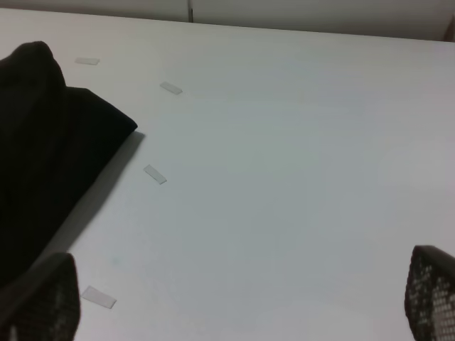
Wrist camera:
How far does the hand need to go straight ahead to be even with the black cloth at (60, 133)? (Unit: cm) Digits only.
30
Which direction, left or right, aligns the end effector with the black cloth?
left
